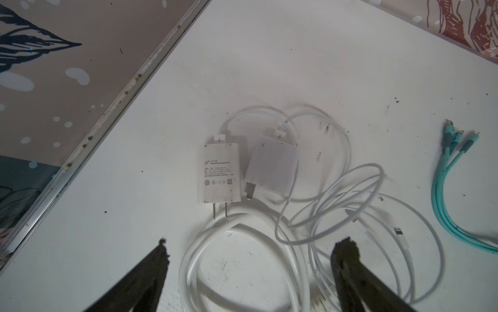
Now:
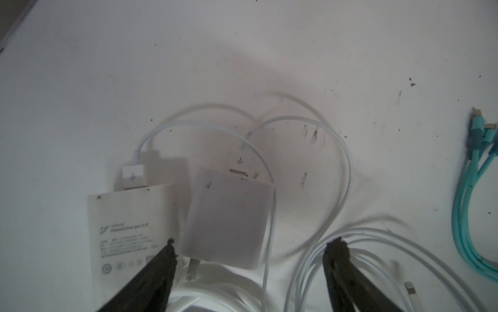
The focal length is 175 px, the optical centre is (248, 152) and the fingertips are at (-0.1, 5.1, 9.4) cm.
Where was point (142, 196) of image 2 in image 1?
[227, 147]
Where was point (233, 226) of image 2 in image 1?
[275, 168]
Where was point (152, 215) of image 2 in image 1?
[231, 158]
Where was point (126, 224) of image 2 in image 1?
[218, 161]
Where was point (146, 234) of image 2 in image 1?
[228, 167]
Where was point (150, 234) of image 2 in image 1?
[230, 167]
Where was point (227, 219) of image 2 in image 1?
[272, 163]
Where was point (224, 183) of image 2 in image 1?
[271, 144]
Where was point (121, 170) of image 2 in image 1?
[213, 136]
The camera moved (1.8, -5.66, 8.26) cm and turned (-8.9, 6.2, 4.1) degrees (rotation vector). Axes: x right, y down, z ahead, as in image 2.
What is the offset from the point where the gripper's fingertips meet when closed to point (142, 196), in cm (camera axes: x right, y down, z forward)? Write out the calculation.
Match in image 1: (227, 147)
Lens distortion: small
Without the rotation = (227, 147) rotated by (8.9, -6.2, -4.1) degrees = (206, 121)
Disparity in y = 121 − 196 = -75 px
Pixels from centre = 121 − 152 = -31 px
Depth = (focal length × move down − pixels from centre × move ahead) ÷ disparity = (175 × (-5.66) − (-31) × 8.26) ÷ (-75) = (-990.5 − (-256.06)) ÷ (-75) = -734.44 ÷ (-75) = 9.8 cm
Right of the camera ≈ -5.9 cm
Down from the camera ≈ 2.3 cm
From the fingertips = (right, down, depth) − fingertips = (-5.9, 2.3, 9.8) − (-0.1, 5.1, 9.4) = (-5.8, -2.8, 0.4) cm
If I closed now, would that point be between the fingertips? no
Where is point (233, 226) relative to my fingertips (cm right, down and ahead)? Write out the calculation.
Match in image 1: (275, 168)
Lens distortion: small
Without the rotation = (275, 168) rotated by (8.9, -6.2, -4.1) degrees = (256, 139)
Disparity in y = 139 − 226 = -87 px
Pixels from centre = 139 − 152 = -13 px
Depth = (focal length × move down − pixels from centre × move ahead) ÷ disparity = (175 × (-5.66) − (-13) × 8.26) ÷ (-87) = (-990.5 − (-107.38)) ÷ (-87) = -883.12 ÷ (-87) = 10.2 cm
Right of the camera ≈ -0.8 cm
Down from the camera ≈ 4.0 cm
From the fingertips = (right, down, depth) − fingertips = (-0.8, 4.0, 10.2) − (-0.1, 5.1, 9.4) = (-0.7, -1.1, 0.8) cm
If I closed now, would that point be between the fingertips? maybe
